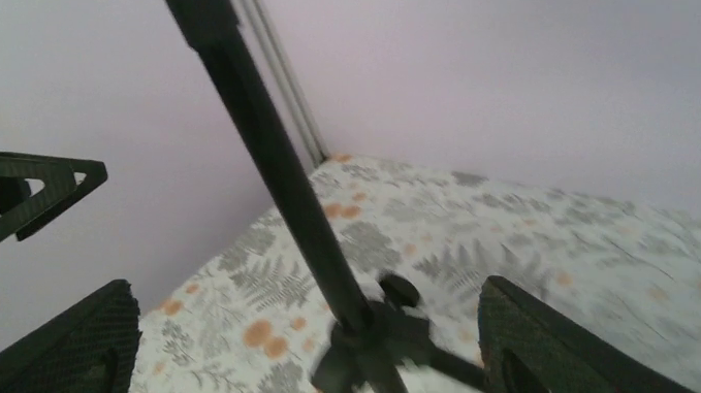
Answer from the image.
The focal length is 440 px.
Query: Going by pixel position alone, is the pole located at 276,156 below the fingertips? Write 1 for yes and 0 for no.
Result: 0
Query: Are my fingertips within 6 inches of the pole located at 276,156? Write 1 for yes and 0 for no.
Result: 1
